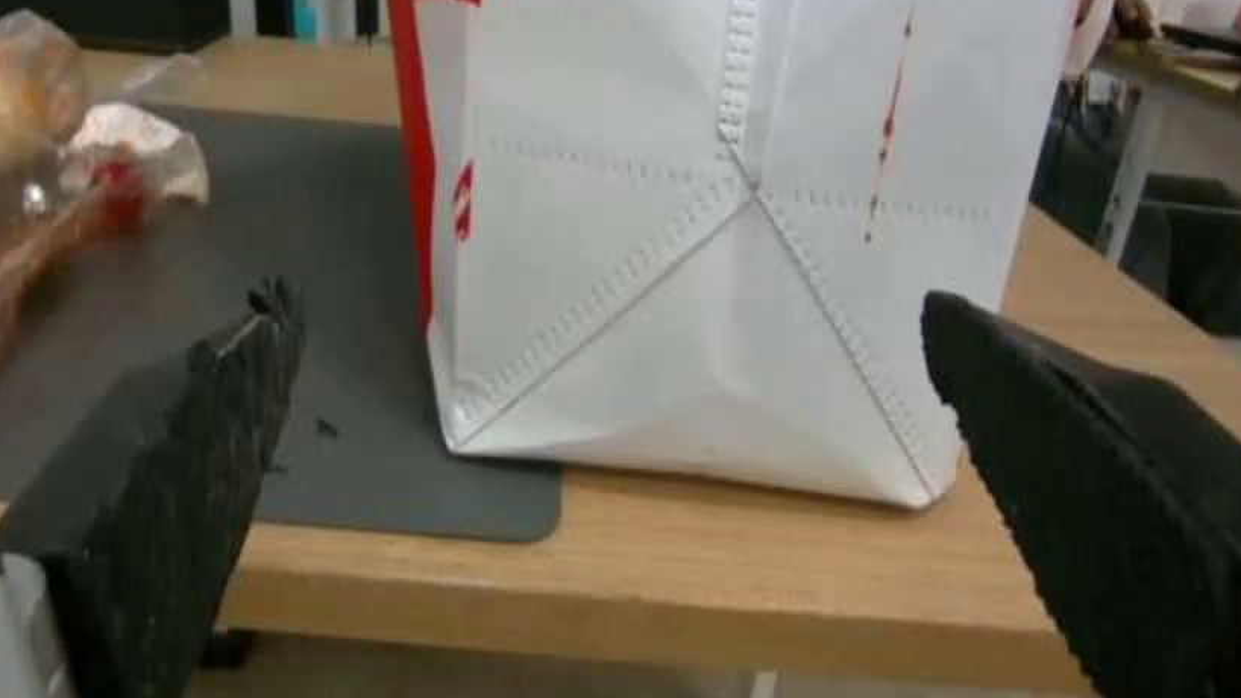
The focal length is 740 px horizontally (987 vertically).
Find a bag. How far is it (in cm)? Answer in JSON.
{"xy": [735, 17], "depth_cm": 24.5}
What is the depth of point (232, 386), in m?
0.11
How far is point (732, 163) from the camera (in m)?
0.26
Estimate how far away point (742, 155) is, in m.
0.25
